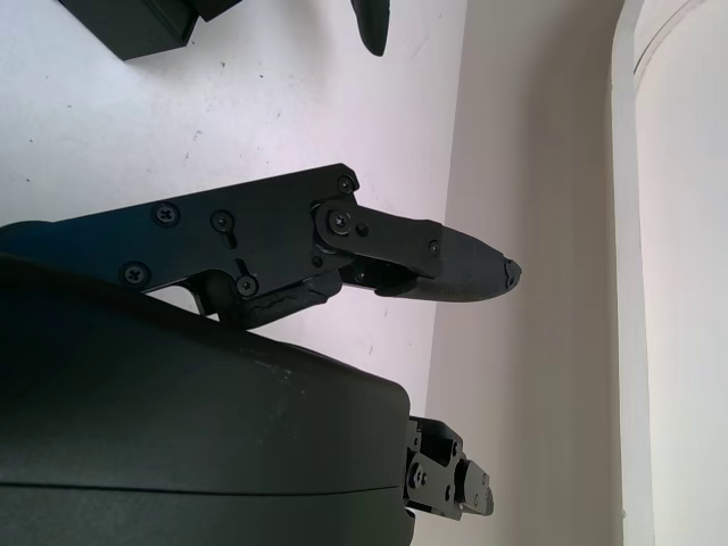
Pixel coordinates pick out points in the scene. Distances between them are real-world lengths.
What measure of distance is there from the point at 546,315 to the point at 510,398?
13.4cm

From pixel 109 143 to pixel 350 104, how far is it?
0.208m

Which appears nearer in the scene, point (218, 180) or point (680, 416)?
point (218, 180)

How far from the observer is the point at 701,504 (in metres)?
0.567

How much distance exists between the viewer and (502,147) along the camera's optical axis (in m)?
0.739

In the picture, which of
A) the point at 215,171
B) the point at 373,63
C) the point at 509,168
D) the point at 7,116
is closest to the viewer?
the point at 7,116

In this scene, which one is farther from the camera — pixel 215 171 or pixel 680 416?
pixel 680 416

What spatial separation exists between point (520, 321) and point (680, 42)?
527 millimetres

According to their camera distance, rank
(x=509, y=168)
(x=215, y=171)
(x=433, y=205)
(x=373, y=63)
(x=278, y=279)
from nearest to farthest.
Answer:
1. (x=278, y=279)
2. (x=215, y=171)
3. (x=373, y=63)
4. (x=433, y=205)
5. (x=509, y=168)

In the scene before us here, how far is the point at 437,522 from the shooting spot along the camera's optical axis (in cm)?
64.8

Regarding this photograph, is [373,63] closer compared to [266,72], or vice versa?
[266,72]

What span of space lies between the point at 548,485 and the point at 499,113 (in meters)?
0.580

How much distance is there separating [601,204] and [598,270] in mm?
103

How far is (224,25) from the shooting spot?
0.778ft

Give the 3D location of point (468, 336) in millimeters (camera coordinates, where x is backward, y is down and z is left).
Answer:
(-691, 96, -145)

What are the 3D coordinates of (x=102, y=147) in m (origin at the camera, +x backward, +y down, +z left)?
(-0.184, -0.052, 0.112)

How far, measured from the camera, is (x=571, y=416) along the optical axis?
2.042 feet

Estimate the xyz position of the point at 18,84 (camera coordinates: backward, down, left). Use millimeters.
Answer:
(-158, -67, 127)

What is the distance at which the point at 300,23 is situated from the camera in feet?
0.971

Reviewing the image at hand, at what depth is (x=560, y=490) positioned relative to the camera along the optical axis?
60.7 centimetres

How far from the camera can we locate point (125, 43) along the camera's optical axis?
17.9 centimetres

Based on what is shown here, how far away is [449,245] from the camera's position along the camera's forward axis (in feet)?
0.355

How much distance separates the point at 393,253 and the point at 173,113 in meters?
0.168
